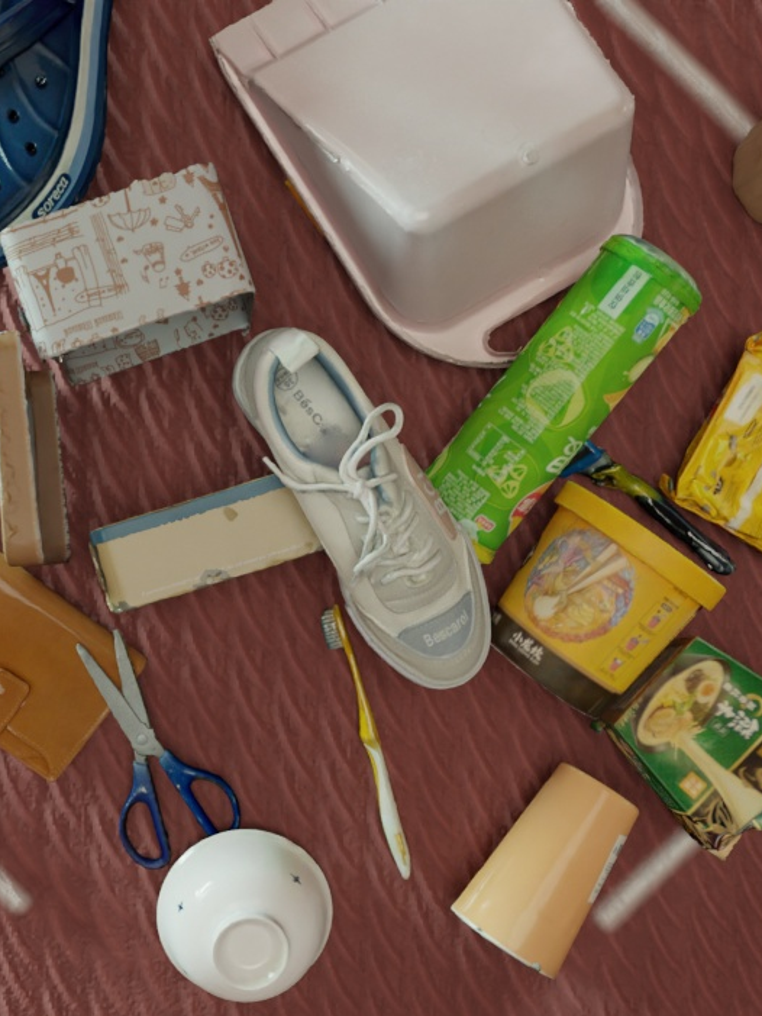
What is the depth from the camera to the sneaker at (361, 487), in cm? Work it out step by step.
Opposite edges: (270, 330), (463, 685)
Physical span across the view ≈ 23.4 cm
Span in the image = sqrt((463 - 270)^2 + (685 - 330)^2) = 404 px
Focal length ≈ 1330 px
Depth = focal length * physical span / span in the image = 1330 * 23.4 / 404 = 77.0 cm
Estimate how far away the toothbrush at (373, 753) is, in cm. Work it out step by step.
Opposite edges: (328, 607), (409, 877)
Physical span across the view ≈ 19.0 cm
Span in the image = sqrt((409 - 328)^2 + (877 - 607)^2) = 282 px
Depth = focal length * physical span / span in the image = 1330 * 19.0 / 282 = 89.6 cm
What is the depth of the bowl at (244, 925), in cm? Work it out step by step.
Opposite edges: (155, 914), (333, 914)
Physical span across the view ≈ 11.6 cm
Span in the image = 333 - 155 = 178 px
Depth = focal length * physical span / span in the image = 1330 * 11.6 / 178 = 86.7 cm
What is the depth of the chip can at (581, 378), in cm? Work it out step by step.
Opposite edges: (669, 255), (453, 515)
Physical span across the view ≈ 21.4 cm
Span in the image = sqrt((669 - 453)^2 + (515 - 255)^2) = 338 px
Depth = focal length * physical span / span in the image = 1330 * 21.4 / 338 = 84.2 cm
